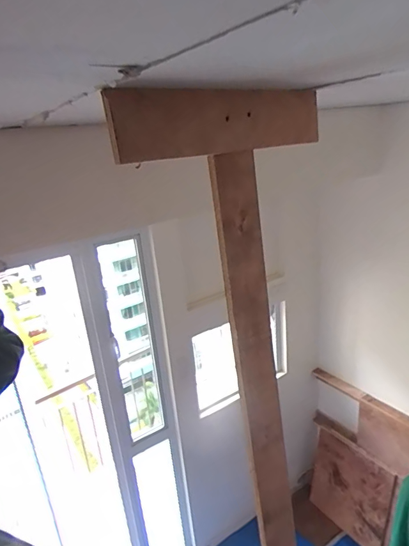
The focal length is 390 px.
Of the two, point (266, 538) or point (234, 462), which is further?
point (234, 462)

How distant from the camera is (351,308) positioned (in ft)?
7.51

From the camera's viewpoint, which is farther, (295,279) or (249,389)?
(295,279)

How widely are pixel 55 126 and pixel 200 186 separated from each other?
79.3 cm

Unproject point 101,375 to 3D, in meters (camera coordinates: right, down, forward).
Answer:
(-0.523, 0.520, 1.973)

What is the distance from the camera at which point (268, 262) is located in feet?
7.51

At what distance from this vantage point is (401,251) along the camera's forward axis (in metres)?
1.97

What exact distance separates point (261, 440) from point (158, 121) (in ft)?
2.18

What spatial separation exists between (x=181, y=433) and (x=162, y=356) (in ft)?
1.58

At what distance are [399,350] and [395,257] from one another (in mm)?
531

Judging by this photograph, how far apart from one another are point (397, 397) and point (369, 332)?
0.39 metres

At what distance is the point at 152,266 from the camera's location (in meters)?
1.87

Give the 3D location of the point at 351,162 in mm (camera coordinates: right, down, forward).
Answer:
(672, -505, 1783)

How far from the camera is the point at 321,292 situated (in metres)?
2.35

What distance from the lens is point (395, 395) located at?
219.9 centimetres

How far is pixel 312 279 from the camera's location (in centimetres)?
231.3

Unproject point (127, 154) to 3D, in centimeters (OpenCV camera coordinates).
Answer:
(-10.9, -16.8, 55.0)

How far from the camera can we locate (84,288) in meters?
1.79

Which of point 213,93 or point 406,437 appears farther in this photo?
point 406,437

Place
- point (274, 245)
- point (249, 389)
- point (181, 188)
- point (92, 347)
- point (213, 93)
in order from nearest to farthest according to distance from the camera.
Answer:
point (213, 93) → point (249, 389) → point (181, 188) → point (92, 347) → point (274, 245)

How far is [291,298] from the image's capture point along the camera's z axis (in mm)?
2422

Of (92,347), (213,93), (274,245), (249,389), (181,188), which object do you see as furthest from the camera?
(274,245)

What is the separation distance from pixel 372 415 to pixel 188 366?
1.16 m
